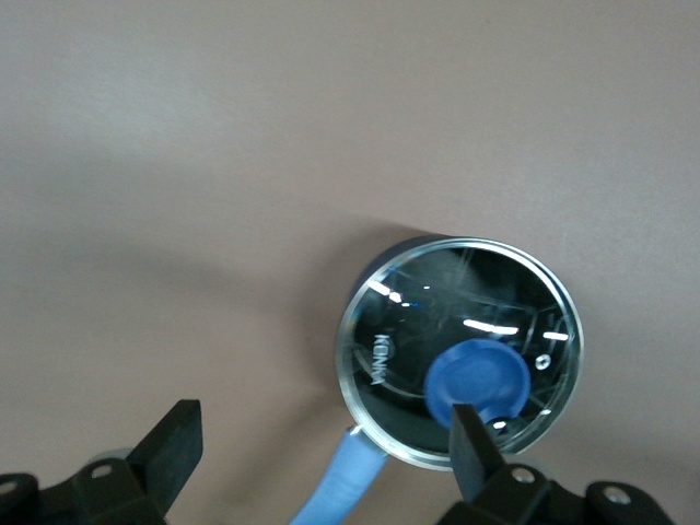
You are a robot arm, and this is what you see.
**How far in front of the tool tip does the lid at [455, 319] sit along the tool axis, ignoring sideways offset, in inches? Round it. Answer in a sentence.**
Along the gripper's pointing direction, the lid at [455, 319] lies ahead of the fingertips by 6 inches.

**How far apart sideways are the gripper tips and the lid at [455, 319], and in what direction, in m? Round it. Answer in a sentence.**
Measured left/right from the fingertips, the lid at [455, 319] sits 0.09 meters to the right.

